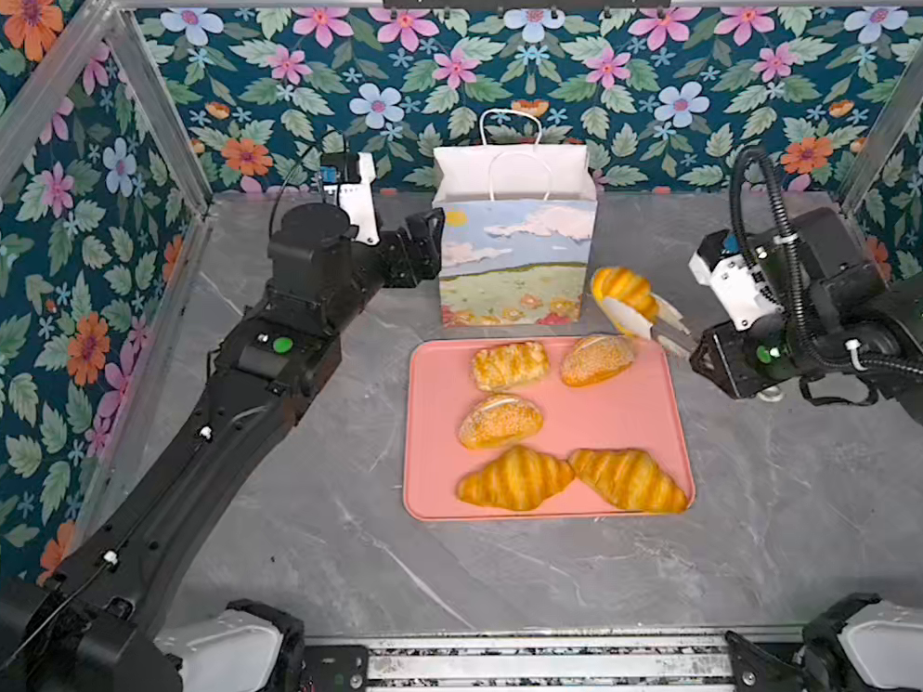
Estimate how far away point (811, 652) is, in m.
0.668
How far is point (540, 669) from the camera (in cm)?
77.7
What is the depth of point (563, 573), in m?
0.837
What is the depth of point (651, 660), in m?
0.776
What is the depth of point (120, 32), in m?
0.978
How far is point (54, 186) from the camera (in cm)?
88.8
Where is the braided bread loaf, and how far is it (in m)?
(497, 368), 0.963 m
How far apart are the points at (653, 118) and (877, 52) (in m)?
0.345
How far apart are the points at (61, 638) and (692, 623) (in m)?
0.657
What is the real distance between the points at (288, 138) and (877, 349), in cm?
98.4
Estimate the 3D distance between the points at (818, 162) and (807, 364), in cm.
79.1
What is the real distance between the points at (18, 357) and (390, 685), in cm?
58.8
